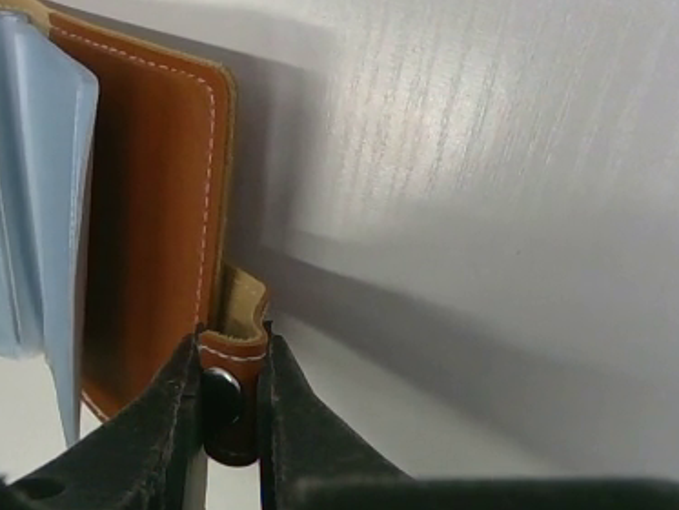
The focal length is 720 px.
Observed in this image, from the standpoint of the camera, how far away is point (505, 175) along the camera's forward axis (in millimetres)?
127

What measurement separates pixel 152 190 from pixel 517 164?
73 millimetres

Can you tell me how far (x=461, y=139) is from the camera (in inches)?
5.07

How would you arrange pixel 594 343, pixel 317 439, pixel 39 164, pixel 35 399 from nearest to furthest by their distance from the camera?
1. pixel 317 439
2. pixel 594 343
3. pixel 39 164
4. pixel 35 399

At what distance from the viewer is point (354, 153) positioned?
0.140 meters

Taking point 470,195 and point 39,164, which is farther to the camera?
point 39,164

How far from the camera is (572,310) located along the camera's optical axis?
13.0 cm

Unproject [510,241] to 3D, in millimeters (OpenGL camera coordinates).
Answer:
(30, 2, -131)

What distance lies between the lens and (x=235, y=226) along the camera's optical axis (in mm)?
160

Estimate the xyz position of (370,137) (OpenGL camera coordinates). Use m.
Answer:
(0.006, 0.022, -0.137)

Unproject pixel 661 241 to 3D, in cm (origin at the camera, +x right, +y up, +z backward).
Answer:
(5.1, 0.2, -11.9)

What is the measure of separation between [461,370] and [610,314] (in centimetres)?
3.2

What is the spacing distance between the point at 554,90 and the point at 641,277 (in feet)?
0.112

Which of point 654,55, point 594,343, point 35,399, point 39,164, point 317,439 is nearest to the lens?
point 317,439

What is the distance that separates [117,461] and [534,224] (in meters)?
0.081

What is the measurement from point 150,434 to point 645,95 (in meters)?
0.088

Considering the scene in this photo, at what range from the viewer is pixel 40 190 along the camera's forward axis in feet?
0.523

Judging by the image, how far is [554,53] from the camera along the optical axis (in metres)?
0.117

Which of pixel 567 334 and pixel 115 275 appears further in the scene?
pixel 115 275

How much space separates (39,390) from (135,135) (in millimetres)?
122

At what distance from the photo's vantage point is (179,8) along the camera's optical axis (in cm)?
14.7

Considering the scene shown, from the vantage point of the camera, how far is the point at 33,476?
7.7 centimetres

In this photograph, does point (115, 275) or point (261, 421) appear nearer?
point (261, 421)
